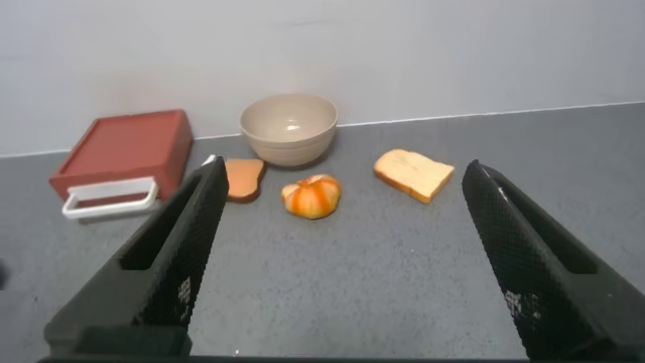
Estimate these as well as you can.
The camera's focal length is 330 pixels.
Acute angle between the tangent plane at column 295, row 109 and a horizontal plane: 59°
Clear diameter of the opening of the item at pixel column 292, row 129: 18.4 centimetres
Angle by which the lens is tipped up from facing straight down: 50°
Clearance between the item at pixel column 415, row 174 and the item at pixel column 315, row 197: 9.0 centimetres
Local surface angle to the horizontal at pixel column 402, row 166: 0°
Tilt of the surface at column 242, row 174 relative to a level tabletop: 0°
